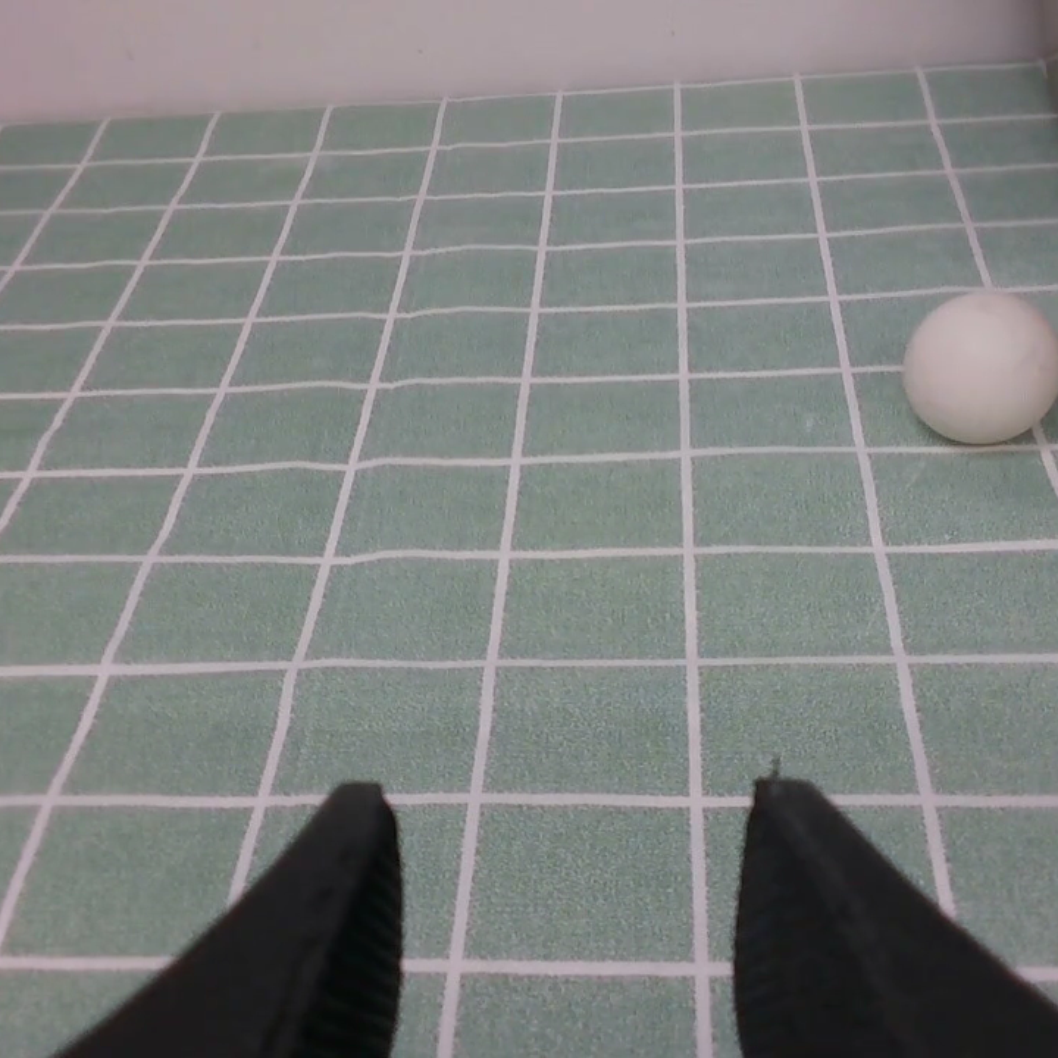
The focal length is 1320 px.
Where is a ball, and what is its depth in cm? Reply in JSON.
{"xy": [982, 365], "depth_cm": 34.7}
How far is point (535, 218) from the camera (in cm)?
48.2
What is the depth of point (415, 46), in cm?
55.5
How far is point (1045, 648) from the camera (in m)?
0.311
